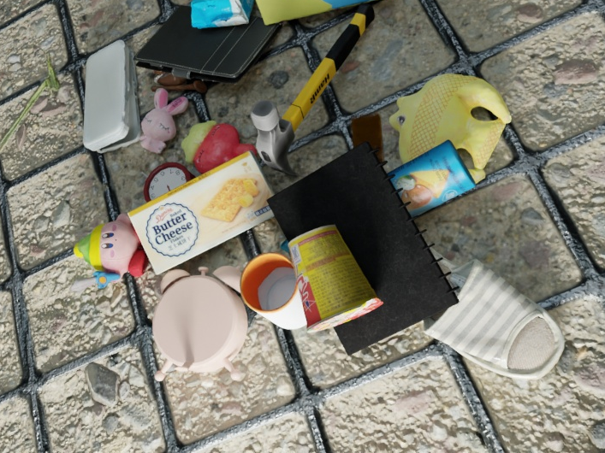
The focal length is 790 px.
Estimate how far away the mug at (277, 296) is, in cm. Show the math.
Edge pixels: (265, 253), (284, 329)
Actual size ≈ 10.7 cm
Apparent size = √((284 - 265)² + (329 - 253)²) = 78 px
Depth = focal length × actual size / apparent size = 790 × 10.7 / 78 = 108.4 cm
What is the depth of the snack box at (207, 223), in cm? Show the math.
Edge pixels: (142, 244), (267, 181)
Actual size ≈ 20.7 cm
Apparent size = √((267 - 142)² + (244 - 181)²) = 140 px
Depth = focal length × actual size / apparent size = 790 × 20.7 / 140 = 116.8 cm
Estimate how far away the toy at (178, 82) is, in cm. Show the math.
Edge pixels: (155, 78), (207, 90)
Actual size ≈ 9.2 cm
Apparent size = √((207 - 155)² + (90 - 78)²) = 53 px
Depth = focal length × actual size / apparent size = 790 × 9.2 / 53 = 137.1 cm
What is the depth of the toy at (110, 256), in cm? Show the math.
Edge pixels: (75, 255), (133, 227)
Actual size ≈ 10.1 cm
Apparent size = √((133 - 75)² + (255 - 227)²) = 64 px
Depth = focal length × actual size / apparent size = 790 × 10.1 / 64 = 124.7 cm
